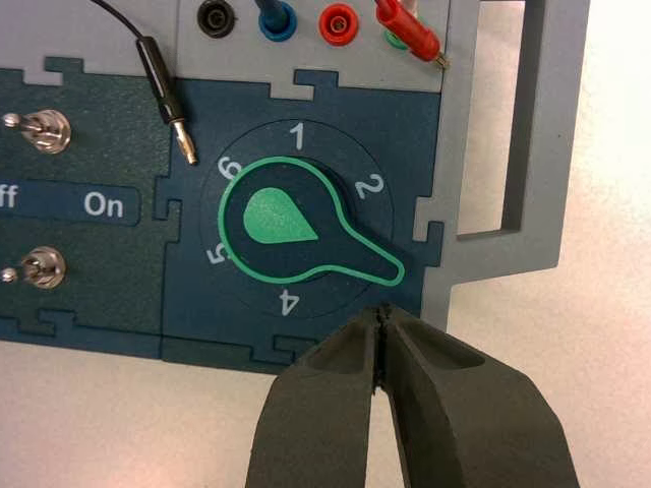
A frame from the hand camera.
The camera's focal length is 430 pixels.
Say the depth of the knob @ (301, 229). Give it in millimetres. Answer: 141
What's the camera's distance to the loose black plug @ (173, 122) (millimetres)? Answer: 161
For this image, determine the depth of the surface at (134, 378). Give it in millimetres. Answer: 276
